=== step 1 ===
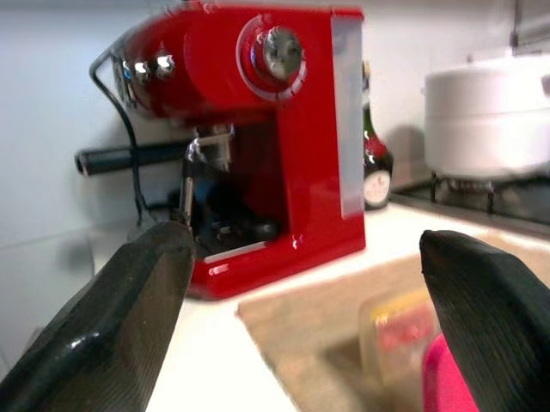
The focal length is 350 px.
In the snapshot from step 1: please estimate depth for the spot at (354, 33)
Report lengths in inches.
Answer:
15.0
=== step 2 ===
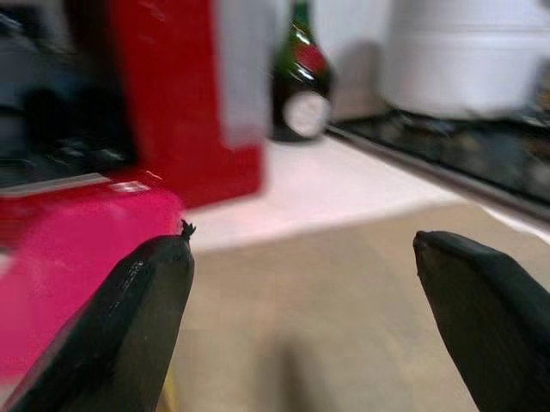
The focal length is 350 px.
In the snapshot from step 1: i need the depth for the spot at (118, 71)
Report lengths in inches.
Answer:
13.6
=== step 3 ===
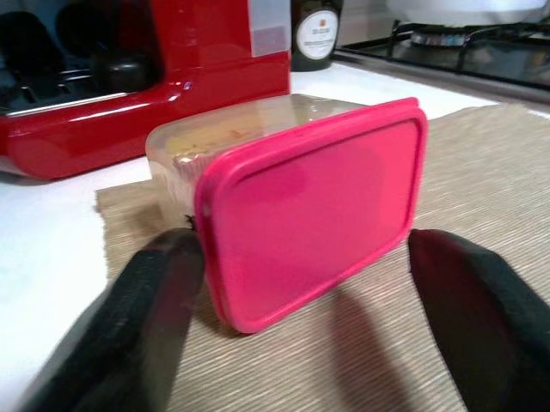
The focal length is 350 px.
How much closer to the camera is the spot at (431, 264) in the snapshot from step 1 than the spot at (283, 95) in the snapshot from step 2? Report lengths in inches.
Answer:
14.2
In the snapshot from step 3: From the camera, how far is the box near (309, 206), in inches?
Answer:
4.5
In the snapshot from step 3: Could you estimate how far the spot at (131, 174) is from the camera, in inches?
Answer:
9.6
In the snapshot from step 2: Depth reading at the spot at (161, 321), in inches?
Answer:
2.9
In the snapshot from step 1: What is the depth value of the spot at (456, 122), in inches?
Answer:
21.3
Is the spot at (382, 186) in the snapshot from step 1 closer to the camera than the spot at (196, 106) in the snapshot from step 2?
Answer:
Nope
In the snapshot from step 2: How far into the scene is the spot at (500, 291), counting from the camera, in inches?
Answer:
2.6
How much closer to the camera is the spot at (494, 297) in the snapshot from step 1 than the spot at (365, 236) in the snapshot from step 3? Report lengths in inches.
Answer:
2.9
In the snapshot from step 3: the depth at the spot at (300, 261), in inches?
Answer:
4.8
